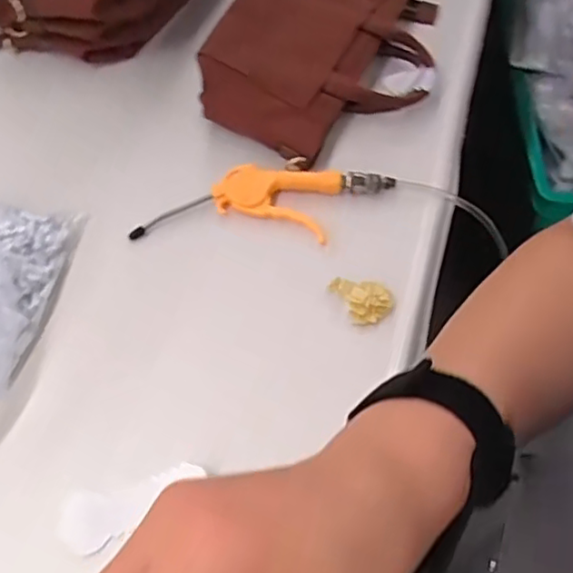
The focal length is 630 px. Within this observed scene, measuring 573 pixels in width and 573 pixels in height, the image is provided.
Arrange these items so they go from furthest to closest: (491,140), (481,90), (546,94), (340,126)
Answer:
(491,140) → (481,90) → (546,94) → (340,126)

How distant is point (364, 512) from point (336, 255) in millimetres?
495

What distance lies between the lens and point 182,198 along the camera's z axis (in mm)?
799

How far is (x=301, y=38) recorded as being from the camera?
72.4 cm

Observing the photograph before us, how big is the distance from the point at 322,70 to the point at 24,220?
1.193 feet

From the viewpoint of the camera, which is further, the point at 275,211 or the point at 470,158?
the point at 470,158

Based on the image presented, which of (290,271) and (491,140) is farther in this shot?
(491,140)

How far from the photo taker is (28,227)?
64.9cm

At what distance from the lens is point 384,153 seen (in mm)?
768

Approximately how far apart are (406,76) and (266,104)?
19.2 centimetres

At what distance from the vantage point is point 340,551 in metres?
0.193

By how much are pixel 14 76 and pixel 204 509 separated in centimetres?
80.7

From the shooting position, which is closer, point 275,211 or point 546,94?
point 275,211

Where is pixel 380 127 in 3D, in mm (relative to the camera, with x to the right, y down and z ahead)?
(111, -188, 741)

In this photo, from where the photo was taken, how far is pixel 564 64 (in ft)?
3.919

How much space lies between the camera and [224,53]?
68.1cm

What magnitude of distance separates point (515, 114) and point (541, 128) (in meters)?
0.227

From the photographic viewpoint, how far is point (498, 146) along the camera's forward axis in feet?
4.667

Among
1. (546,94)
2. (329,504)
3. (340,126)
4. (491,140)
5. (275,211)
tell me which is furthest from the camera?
(491,140)

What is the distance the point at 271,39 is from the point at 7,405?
0.460m

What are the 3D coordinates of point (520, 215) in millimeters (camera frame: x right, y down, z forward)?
(586, -177, 1570)

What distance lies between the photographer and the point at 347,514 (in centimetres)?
20.5

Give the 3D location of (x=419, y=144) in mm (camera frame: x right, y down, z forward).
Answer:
(162, -171, 758)
